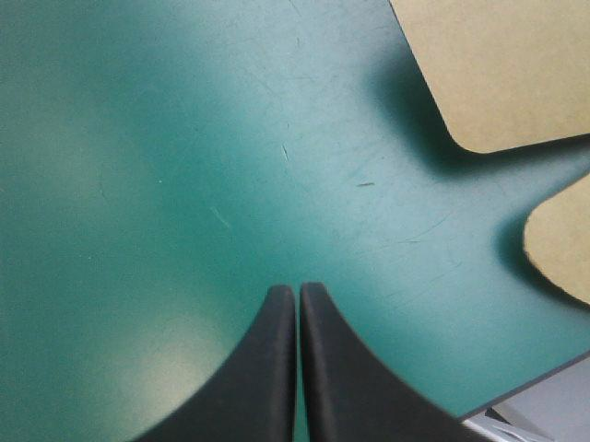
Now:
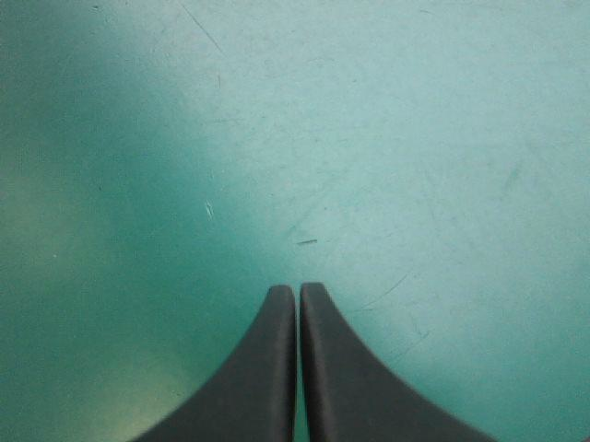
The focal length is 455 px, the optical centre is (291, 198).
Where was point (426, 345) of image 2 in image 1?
[459, 272]
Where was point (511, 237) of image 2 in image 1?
[540, 190]
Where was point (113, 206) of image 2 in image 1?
[207, 145]
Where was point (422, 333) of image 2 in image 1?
[456, 263]
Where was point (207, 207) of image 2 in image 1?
[284, 151]
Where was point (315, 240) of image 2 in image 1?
[373, 183]
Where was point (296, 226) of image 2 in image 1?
[357, 171]
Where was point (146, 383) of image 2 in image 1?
[232, 285]
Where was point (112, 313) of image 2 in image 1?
[206, 230]
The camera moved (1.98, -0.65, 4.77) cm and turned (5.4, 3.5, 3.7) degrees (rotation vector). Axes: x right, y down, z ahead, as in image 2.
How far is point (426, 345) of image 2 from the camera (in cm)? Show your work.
In image 1: (459, 272)
Lens distortion: small
Corrected for the turn = (459, 272) rotated by (-5.4, -3.5, -3.7) degrees = (437, 305)
Parallax in y = 305 - 345 = -40 px
Pixels from centre = 305 - 198 = 107 px
Depth = (focal length * move down - pixels from centre * move ahead) / parallax = (455 * (-0.65) - 107 * 4.77) / (-40) = (-295.75 - 510.39) / (-40) = -806.14 / (-40) = 20.2 cm
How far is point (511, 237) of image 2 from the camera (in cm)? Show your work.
In image 1: (540, 190)
Lens distortion: small
Corrected for the turn = (540, 190) rotated by (-5.4, -3.5, -3.7) degrees = (506, 218)
Parallax in y = 218 - 237 = -19 px
Pixels from centre = 218 - 198 = 20 px
Depth = (focal length * move down - pixels from centre * move ahead) / parallax = (455 * (-0.65) - 20 * 4.77) / (-19) = (-295.75 - 95.4) / (-19) = -391.15 / (-19) = 20.6 cm
